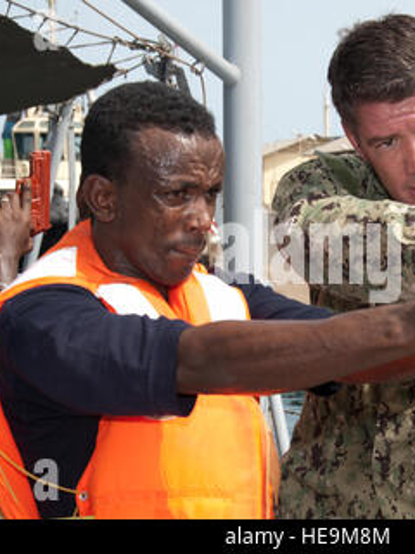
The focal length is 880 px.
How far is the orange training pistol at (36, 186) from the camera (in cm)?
261.1
